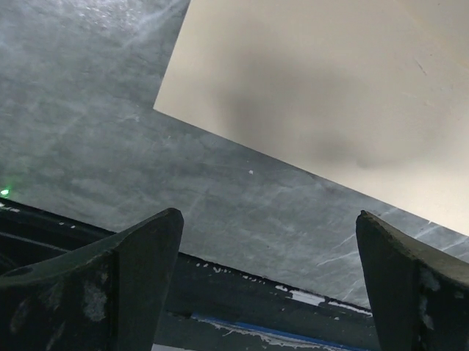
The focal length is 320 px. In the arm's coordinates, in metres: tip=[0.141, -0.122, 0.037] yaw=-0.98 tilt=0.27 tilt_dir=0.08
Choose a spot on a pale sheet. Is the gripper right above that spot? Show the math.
Pale sheet: at (317, 80)
Going straight down, the gripper lands at: (262, 174)
Offset right in the image ≈ 0.026 m
Offset up in the image ≈ 0.052 m
Image right, in the arm's axes = (cos(yaw), sin(yaw)) = (cos(-0.98), sin(-0.98)) = (0.557, -0.830)
Image up, in the arm's axes = (-sin(yaw), cos(yaw)) = (0.830, 0.557)
Move = offset right · image right + offset up · image up = 0.026 · (0.557, -0.830) + 0.052 · (0.830, 0.557) = (0.058, 0.007) m
Target = tip + move = (0.141, -0.122) + (0.058, 0.007) = (0.199, -0.115) m
Distance to move = √(0.058² + 0.007²) = 0.058 m
Lined up (within 0.02 m)? 0.058 ≥ 0.02, so no
